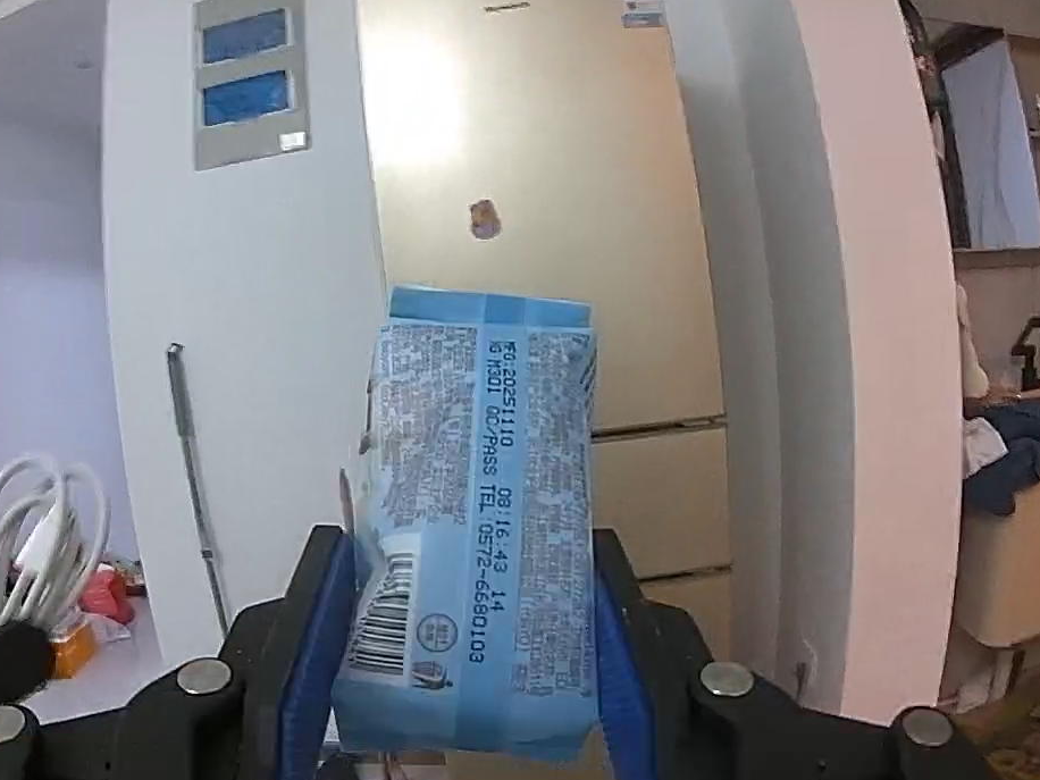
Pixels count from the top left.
Q: If the robot picked up the blue tissue pack and carried it over to the fridge at (523, 111), would it move up or down in the image?
A: Up.
Q: Would the gripper, opening to 5.4 cm, be too small for the blue tissue pack?
A: No.
Q: to bring the blue tissue pack to the fridge at (523, 111), closer to camera or farther from camera?
A: Farther.
